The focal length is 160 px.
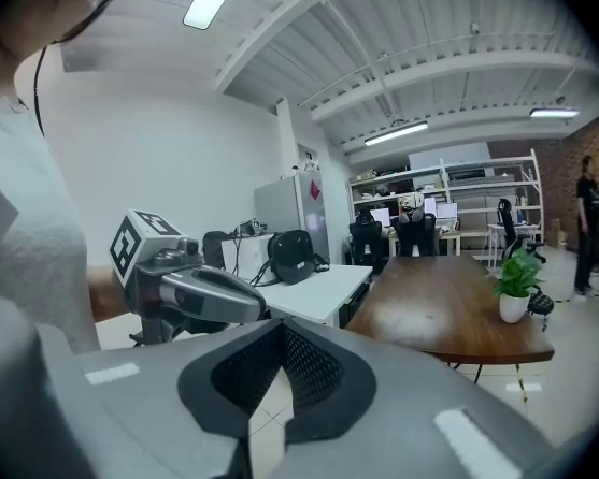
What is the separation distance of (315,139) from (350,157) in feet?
6.132

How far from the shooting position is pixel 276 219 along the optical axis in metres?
1.474

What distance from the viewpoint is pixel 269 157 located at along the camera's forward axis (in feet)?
6.135

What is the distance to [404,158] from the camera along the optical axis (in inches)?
135.69

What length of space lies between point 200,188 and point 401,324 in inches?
62.45

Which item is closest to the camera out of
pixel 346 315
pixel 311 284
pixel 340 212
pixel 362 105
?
pixel 311 284

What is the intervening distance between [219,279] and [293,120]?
2.447 metres

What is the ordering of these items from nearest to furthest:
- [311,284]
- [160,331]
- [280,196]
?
[160,331], [311,284], [280,196]

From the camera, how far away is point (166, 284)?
138 millimetres

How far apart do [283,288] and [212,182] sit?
3.884 feet

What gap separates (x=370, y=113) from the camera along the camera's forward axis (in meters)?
2.402

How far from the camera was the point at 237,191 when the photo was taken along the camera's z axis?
1.516 m

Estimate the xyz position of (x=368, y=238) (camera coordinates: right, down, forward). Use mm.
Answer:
(1073, -10, 2465)

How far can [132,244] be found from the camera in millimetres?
133

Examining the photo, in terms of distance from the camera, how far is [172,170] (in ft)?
3.440

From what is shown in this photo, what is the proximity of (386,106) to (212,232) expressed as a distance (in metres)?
3.263

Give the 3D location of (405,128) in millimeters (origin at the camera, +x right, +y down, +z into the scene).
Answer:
(1785, -1822, 2169)

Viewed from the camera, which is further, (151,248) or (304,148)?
(304,148)

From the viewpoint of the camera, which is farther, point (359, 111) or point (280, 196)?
point (359, 111)

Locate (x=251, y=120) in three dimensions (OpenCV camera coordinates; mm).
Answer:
(-558, -1450, 1674)

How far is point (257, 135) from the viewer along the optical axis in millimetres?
1744

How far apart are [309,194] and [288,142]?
1067 millimetres
